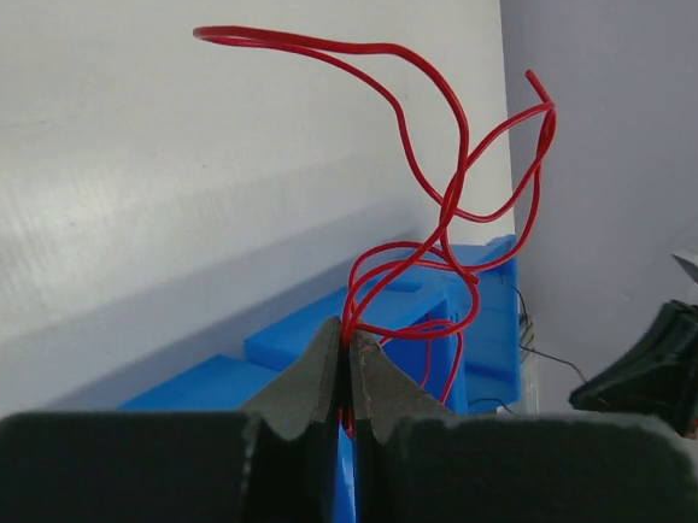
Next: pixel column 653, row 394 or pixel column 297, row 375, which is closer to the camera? Pixel column 297, row 375
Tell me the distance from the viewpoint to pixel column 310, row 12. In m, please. Roughly 0.400 m
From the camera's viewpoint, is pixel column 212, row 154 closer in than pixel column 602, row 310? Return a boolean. True
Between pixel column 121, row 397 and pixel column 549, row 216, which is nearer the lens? Pixel column 121, row 397
